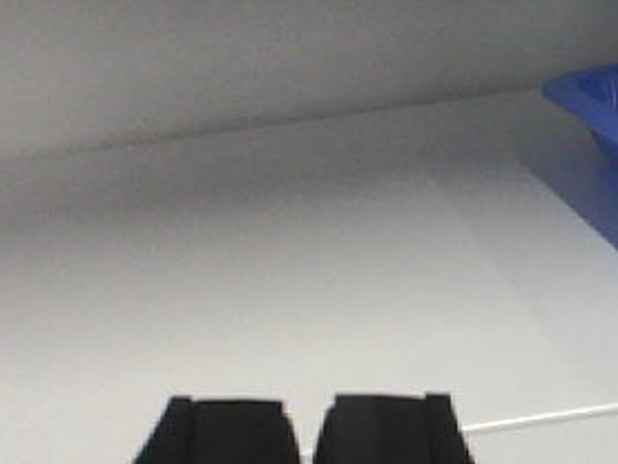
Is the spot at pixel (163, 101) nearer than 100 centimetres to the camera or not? yep
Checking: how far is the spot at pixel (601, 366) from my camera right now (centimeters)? 26.7 centimetres
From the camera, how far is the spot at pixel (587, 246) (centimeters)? 34.2 centimetres
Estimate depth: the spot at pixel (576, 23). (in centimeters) 58.0 centimetres
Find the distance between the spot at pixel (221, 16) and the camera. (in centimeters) 56.3 centimetres
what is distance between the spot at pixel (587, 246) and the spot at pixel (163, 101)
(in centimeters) 29.2 centimetres
